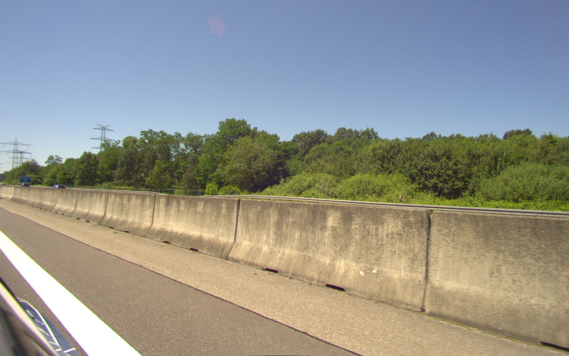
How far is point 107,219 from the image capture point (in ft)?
32.7

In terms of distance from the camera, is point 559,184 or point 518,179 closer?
point 559,184

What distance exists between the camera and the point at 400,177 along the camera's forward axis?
35648mm

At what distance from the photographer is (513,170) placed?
2693 cm

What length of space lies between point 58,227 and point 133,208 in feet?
9.12

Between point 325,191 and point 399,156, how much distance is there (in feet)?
44.4

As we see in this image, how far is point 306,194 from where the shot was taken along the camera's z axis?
99.3ft

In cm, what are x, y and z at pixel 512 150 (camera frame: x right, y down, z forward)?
(2599, -287, 3309)

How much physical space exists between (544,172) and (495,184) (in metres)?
3.61

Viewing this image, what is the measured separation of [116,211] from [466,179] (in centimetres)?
3700

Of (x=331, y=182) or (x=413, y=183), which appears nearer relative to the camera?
(x=331, y=182)

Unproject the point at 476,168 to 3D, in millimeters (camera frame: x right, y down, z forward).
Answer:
(22263, -891, 33430)

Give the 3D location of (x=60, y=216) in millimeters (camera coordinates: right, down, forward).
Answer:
(-9752, 1691, 13123)

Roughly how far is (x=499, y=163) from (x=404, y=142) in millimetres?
11546

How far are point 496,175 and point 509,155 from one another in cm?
315

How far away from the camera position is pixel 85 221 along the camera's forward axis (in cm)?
1116

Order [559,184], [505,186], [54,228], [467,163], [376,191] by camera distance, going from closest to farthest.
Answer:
[54,228]
[559,184]
[505,186]
[376,191]
[467,163]

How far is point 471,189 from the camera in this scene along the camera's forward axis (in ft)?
111

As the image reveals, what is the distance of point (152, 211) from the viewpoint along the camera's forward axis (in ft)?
26.8

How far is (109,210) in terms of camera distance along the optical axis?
10100mm

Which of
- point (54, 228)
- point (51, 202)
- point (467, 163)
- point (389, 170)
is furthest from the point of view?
point (389, 170)

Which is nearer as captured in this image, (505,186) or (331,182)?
(505,186)

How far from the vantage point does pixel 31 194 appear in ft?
64.2
